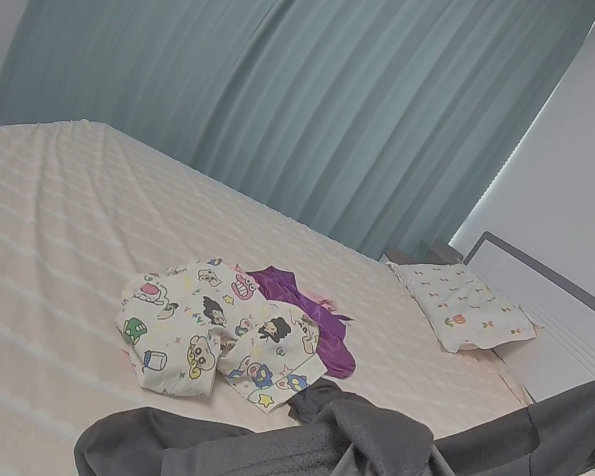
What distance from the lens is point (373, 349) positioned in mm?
676

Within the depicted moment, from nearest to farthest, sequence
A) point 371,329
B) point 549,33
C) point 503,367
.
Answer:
point 371,329 < point 503,367 < point 549,33

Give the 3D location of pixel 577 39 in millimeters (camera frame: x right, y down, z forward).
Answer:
(1724, -1499, 1245)

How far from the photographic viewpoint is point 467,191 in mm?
1675

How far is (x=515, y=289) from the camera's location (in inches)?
40.38

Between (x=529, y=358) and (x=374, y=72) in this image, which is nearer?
(x=529, y=358)

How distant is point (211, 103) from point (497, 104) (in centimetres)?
162.8

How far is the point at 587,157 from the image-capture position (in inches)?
37.09

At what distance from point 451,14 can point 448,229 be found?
1338 mm

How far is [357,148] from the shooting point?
5.366ft

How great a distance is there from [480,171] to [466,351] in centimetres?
124.7

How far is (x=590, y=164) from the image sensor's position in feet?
2.993

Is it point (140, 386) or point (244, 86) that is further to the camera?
point (244, 86)

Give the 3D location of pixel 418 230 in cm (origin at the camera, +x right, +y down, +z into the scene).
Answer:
(76.3, -6.5, 179.1)

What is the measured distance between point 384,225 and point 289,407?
4.982 feet

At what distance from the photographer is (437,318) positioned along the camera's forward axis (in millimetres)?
962

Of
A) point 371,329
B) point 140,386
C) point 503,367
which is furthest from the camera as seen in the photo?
point 503,367

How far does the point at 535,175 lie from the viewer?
124.6cm

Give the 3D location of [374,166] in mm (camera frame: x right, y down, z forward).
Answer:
(423, -421, 1669)

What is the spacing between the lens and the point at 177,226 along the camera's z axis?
31.42 inches

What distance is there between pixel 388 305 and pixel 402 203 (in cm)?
93.3

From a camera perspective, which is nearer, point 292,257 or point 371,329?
point 371,329

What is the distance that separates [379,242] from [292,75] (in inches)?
42.97
